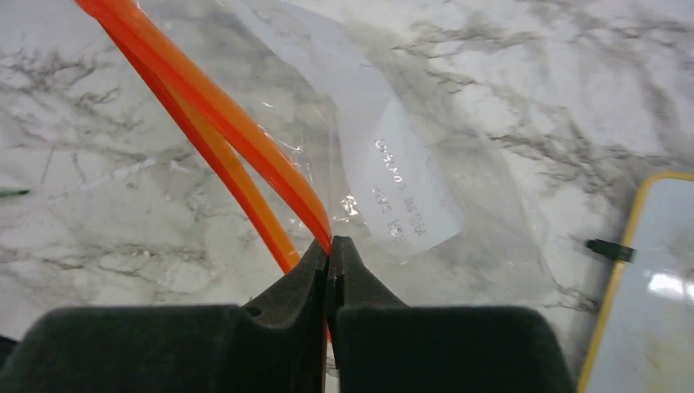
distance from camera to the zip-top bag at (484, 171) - 0.334 metres
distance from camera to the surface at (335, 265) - 0.108 metres
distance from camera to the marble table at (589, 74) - 0.349 metres
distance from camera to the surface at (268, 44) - 0.306 metres
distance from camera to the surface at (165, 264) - 0.295 metres
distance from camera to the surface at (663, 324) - 0.300 metres
